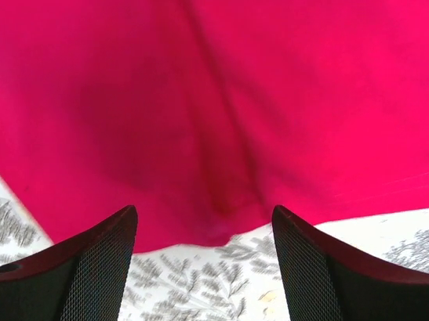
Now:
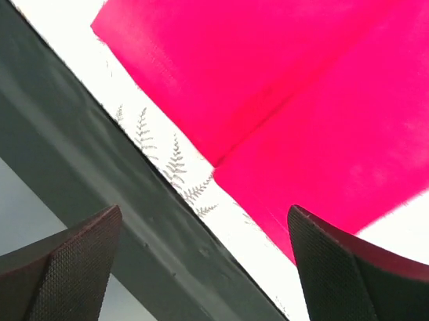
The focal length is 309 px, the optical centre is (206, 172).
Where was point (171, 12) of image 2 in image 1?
out of view
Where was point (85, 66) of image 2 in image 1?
out of view
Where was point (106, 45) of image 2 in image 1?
out of view
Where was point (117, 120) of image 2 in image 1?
out of view
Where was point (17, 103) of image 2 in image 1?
out of view
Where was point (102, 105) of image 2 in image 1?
out of view
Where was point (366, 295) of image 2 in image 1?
on the gripper
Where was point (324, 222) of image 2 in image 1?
on the gripper
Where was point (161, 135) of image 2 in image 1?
out of view
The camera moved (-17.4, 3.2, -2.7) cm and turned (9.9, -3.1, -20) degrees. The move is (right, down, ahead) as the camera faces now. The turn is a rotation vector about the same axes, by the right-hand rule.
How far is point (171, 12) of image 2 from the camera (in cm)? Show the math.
In image 1: out of view, so can't triangulate
Depth ≈ 20.4 cm
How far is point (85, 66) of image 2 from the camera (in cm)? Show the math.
In image 1: out of view, so can't triangulate
Depth ≈ 23.5 cm
